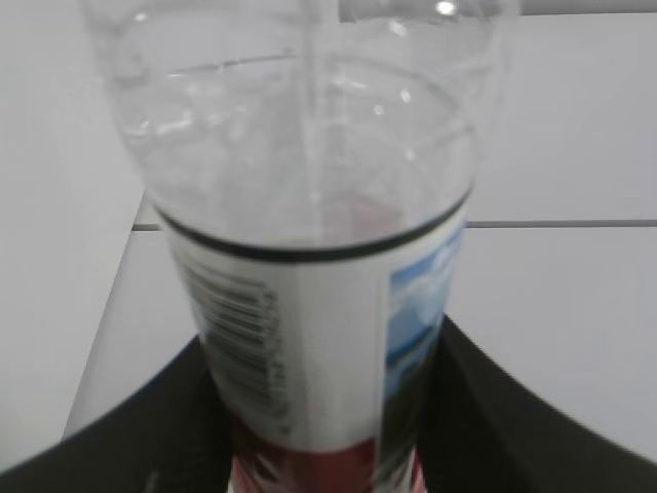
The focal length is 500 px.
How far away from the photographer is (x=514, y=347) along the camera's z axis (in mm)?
357

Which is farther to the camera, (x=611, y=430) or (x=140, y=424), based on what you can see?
(x=611, y=430)

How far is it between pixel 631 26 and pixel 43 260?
597 millimetres

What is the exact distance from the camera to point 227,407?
0.297ft

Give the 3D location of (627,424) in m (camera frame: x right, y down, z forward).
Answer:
(0.189, 0.125, 0.323)

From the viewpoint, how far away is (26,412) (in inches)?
11.44

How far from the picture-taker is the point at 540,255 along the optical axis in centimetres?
39.4

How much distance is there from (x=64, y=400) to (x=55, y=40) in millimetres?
238

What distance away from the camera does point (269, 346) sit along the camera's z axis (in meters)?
0.074

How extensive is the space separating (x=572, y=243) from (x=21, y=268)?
382mm

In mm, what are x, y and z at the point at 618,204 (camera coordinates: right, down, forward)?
(235, -19, 414)

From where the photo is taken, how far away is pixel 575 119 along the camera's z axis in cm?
46.5

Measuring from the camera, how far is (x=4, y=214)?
0.920ft

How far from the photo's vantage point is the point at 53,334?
1.059ft

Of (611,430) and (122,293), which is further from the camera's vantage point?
(122,293)

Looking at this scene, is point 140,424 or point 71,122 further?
point 71,122

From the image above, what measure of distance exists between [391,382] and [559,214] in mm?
377

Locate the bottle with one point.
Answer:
(317, 256)
